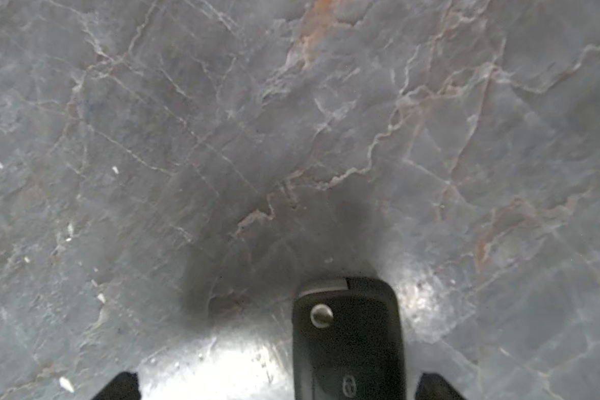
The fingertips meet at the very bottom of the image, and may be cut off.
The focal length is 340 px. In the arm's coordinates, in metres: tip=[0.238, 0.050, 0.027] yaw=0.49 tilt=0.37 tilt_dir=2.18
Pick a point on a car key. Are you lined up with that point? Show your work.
Car key: pixel (351, 389)
Where the gripper would land: (286, 370)
Offset right in the picture ~ 0.019 m
Offset up in the picture ~ -0.003 m
Picture right, in the arm's axes = (cos(yaw), sin(yaw)) = (cos(0.49), sin(0.49)) = (0.882, 0.471)
Picture up, in the arm's axes = (-sin(yaw), cos(yaw)) = (-0.471, 0.882)
Move = offset right * picture right + offset up * picture up = 0.019 * (0.882, 0.471) + (-0.003) * (-0.471, 0.882) = (0.018, 0.006) m
New position = tip + move = (0.238, 0.050) + (0.018, 0.006) = (0.256, 0.056) m
Distance to move = sqrt(0.018**2 + 0.006**2) = 0.019 m
Lined up (within 0.02 m)? 0.019 < 0.02, so yes
